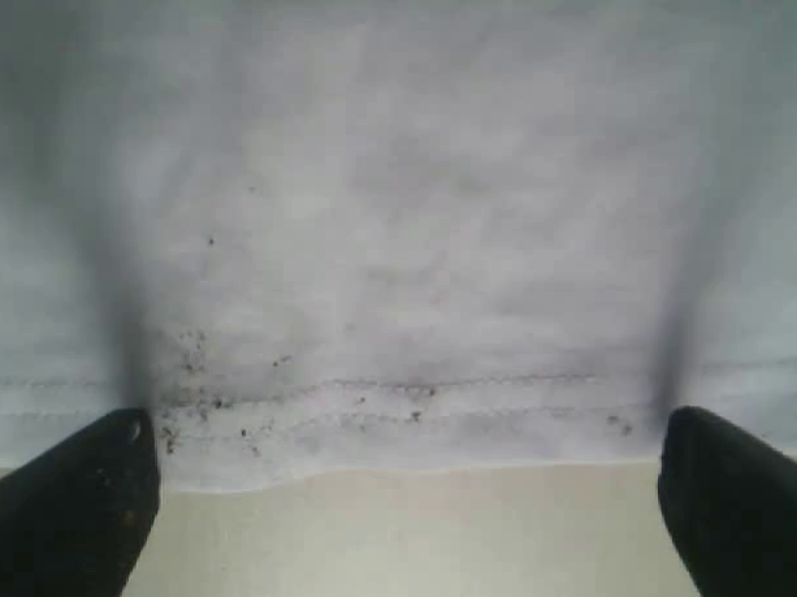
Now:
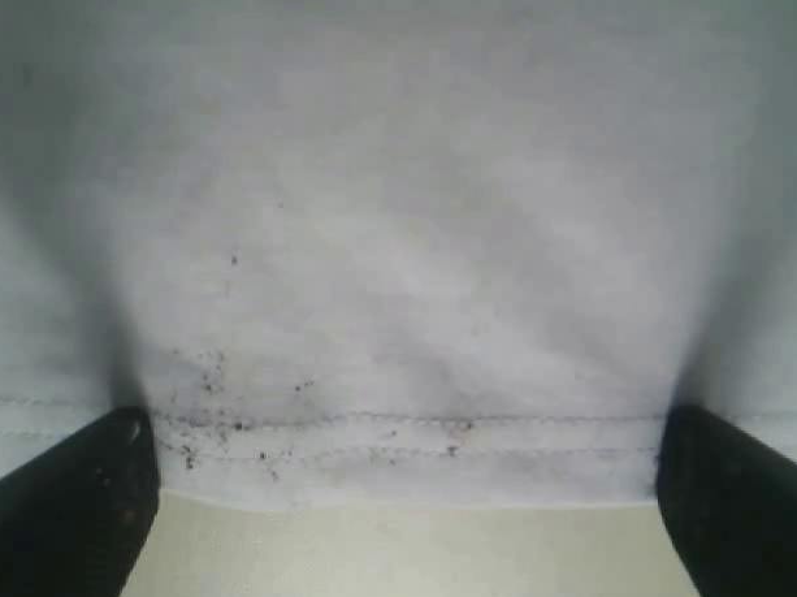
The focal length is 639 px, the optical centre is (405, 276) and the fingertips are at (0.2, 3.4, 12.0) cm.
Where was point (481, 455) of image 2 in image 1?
[443, 419]
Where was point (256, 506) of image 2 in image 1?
[237, 485]
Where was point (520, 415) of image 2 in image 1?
[480, 378]
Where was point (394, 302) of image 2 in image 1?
[365, 275]
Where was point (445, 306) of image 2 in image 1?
[416, 277]
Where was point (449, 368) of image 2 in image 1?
[418, 335]
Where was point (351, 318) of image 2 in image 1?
[324, 292]
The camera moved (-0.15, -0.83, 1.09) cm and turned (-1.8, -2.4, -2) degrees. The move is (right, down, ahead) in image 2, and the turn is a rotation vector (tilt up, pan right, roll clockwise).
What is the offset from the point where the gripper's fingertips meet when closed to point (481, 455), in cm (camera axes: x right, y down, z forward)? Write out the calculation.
In image 1: (443, 419)
Lens distortion: small
With the camera's turn undone = (443, 419) rotated by (1.8, 2.4, 2) degrees = (465, 400)
Parallax in y = 400 - 455 = -55 px
Pixels from centre = 400 - 276 = 124 px
Depth = (focal length * move down - pixels from centre * move ahead) / parallax = (639 * (-0.83) - 124 * 1.09) / (-55) = (-530.37 - 135.16) / (-55) = -665.53 / (-55) = 12.1 cm
Right of the camera = (x - centre x) * depth / focal length = (481 - 405) * 12.1 / 639 = 1.4 cm
Down from the camera = (y - centre y) * depth / focal length = (455 - 276) * 12.1 / 639 = 3.4 cm
Offset = (right, down, depth) - fingertips = (1.4, 3.4, 12.1) - (0.2, 3.4, 12.0) = (1.2, 0.0, 0.1) cm
If I closed now, would that point be between the fingertips? yes
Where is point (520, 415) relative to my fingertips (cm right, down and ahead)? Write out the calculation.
In image 1: (480, 378)
Lens distortion: small
With the camera's turn undone = (480, 378) rotated by (1.8, 2.4, 2) degrees = (504, 361)
Parallax in y = 361 - 415 = -54 px
Pixels from centre = 361 - 276 = 85 px
Depth = (focal length * move down - pixels from centre * move ahead) / parallax = (639 * (-0.83) - 85 * 1.09) / (-54) = (-530.37 - 92.65) / (-54) = -623.02 / (-54) = 11.5 cm
Right of the camera = (x - centre x) * depth / focal length = (520 - 405) * 11.5 / 639 = 2.1 cm
Down from the camera = (y - centre y) * depth / focal length = (415 - 276) * 11.5 / 639 = 2.5 cm
Offset = (right, down, depth) - fingertips = (2.1, 2.5, 11.5) - (0.2, 3.4, 12.0) = (1.9, -0.9, -0.5) cm
If I closed now, would that point be between the fingertips? maybe
